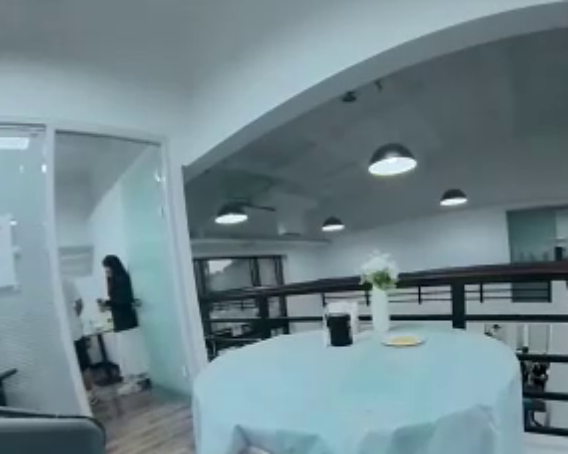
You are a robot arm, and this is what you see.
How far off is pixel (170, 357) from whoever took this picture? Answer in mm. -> 2502 mm
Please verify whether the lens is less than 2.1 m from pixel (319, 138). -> no
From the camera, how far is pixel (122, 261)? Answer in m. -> 3.177 m
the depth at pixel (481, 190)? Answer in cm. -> 501.1 cm
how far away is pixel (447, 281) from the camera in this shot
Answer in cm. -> 128.8 cm
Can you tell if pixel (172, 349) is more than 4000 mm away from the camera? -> no
